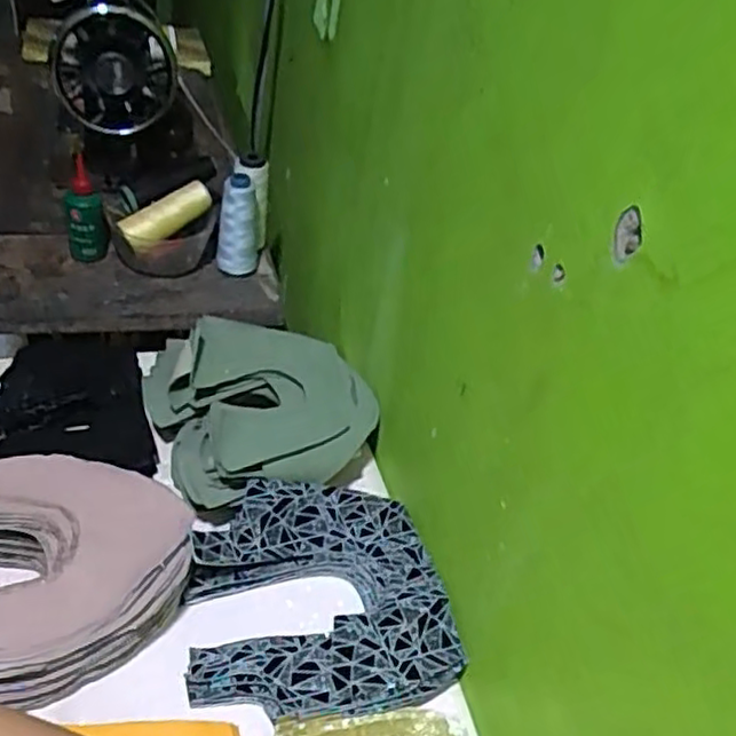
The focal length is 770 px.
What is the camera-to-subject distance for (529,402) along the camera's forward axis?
447 millimetres

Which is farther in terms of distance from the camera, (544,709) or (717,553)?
(544,709)

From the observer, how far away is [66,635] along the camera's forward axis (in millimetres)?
468

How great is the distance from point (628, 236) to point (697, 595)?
0.159 metres

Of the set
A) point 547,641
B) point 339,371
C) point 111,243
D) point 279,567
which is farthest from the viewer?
point 111,243

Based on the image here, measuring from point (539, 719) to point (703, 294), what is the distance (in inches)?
10.59

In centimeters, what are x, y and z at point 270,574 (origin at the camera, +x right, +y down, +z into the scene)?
(-7.5, 15.9, 57.9)

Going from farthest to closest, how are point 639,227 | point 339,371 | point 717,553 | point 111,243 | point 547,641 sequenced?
point 111,243 → point 339,371 → point 547,641 → point 639,227 → point 717,553

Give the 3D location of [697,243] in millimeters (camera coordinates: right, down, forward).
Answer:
(128, -48, 324)

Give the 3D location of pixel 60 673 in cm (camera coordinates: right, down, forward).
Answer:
(-19.9, 19.7, 46.5)

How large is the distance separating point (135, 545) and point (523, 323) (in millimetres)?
300

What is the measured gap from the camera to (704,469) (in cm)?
32.0

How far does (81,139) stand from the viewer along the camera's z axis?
976mm

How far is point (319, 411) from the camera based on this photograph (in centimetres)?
65.1

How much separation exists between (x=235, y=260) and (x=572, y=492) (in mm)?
588

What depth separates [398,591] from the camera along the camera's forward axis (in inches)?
21.84

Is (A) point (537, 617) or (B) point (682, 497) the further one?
(A) point (537, 617)

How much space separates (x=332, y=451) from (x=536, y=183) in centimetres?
27.3

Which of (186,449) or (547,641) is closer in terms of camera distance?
(547,641)

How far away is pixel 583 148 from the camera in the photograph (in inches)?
15.67

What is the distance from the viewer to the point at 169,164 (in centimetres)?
99.4

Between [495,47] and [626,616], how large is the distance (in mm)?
326

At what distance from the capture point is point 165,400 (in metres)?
0.661
